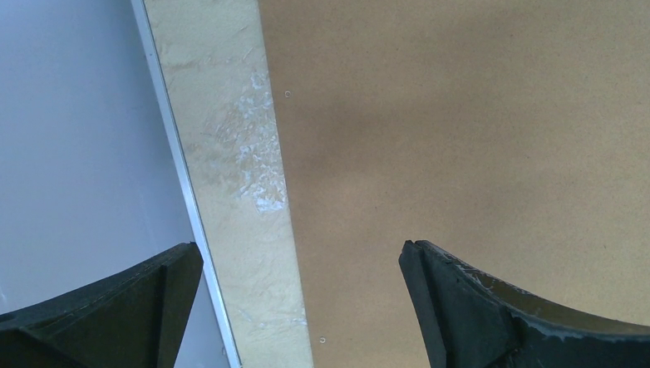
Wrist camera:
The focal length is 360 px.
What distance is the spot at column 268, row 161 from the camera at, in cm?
27.3 cm.
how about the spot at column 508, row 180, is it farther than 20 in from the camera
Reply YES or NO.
NO.
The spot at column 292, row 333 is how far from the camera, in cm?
29.3 cm.
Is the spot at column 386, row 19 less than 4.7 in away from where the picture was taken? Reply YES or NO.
NO.
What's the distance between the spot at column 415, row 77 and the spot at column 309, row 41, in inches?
3.0 in.
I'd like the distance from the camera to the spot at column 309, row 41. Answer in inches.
9.9 in.
